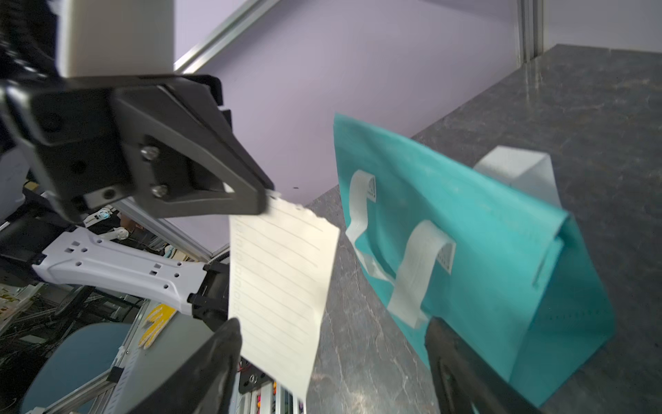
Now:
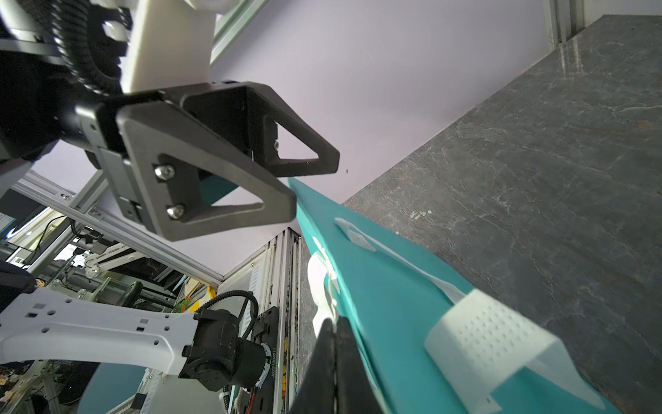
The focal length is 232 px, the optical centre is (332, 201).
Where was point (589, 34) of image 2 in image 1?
[546, 57]
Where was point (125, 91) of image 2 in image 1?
moved
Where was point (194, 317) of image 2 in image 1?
[204, 267]
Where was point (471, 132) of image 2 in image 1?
[456, 125]
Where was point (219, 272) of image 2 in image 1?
[208, 249]
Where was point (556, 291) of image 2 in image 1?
hidden
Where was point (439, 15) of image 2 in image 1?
[436, 25]
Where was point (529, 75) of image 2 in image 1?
[502, 84]
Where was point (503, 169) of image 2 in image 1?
[483, 151]
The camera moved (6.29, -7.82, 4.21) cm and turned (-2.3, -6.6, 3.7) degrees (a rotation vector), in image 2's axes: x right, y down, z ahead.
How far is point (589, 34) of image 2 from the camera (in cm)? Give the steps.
Match in image 1: (546, 57)
Lens distortion: small, but non-square pixels can throw off triangulation
Depth by eye ≈ 38.5 cm
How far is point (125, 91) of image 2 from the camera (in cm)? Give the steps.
Match in image 1: it moved, so can't triangulate
Depth by eye ≈ 10.7 cm
